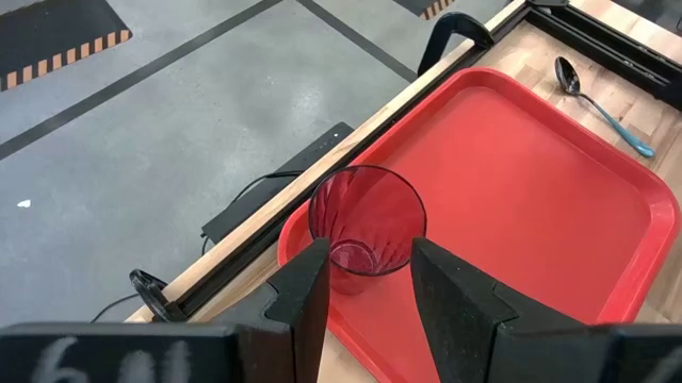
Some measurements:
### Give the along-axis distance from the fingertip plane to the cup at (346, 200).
About 20.0 centimeters

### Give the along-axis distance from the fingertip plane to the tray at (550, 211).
About 33.0 centimeters

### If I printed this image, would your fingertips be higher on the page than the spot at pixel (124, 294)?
Yes

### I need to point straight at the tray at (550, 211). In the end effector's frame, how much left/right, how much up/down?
Right: 26.7 centimeters, down: 12.3 centimeters

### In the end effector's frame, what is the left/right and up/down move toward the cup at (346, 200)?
Left: 0.8 centimeters, down: 5.8 centimeters

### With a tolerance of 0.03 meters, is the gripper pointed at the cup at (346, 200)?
No

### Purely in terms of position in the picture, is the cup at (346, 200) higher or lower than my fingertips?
Higher

